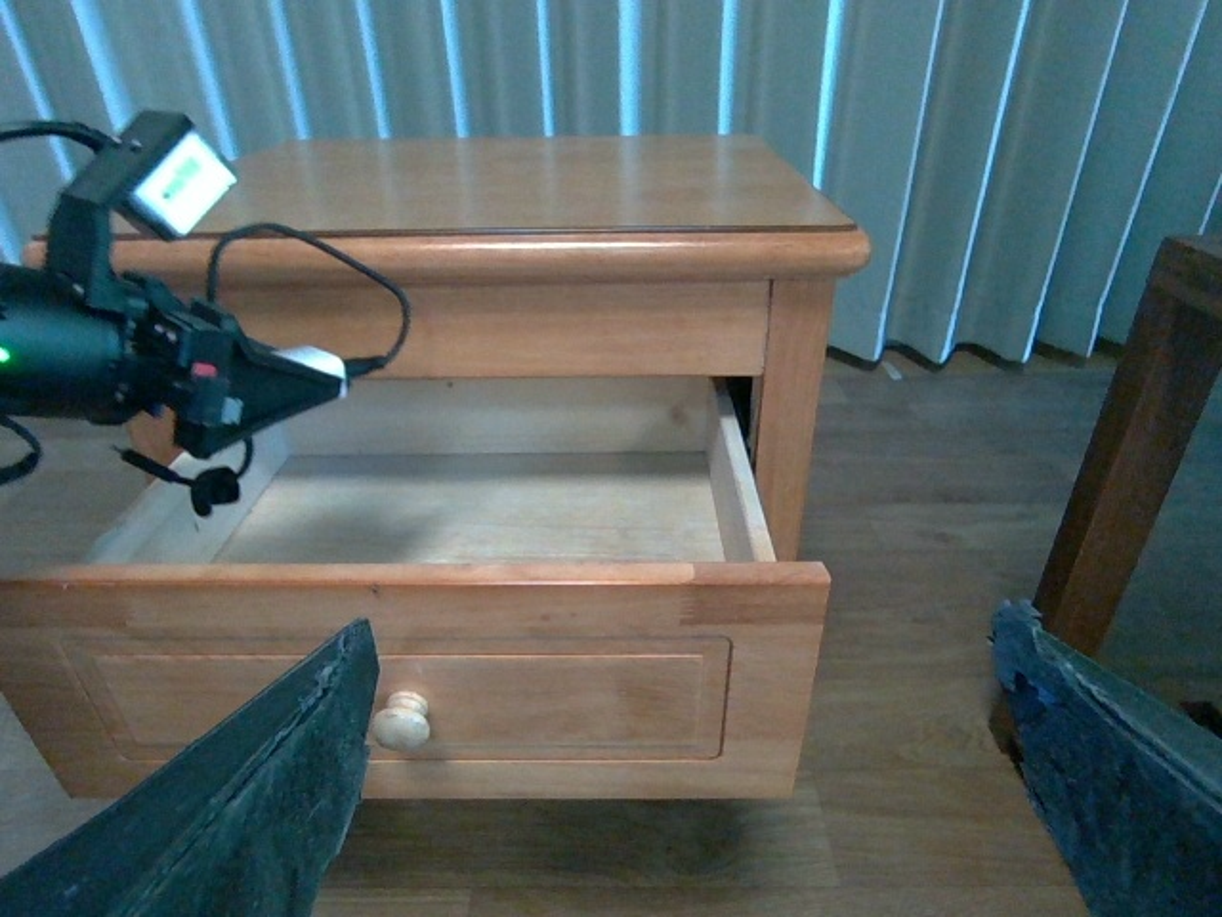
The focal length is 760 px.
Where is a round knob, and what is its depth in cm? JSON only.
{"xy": [401, 726], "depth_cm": 32.9}
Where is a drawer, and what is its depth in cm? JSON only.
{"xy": [548, 545], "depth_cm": 50.1}
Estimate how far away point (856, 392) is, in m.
1.32
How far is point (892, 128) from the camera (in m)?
1.23
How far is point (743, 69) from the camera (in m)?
1.24
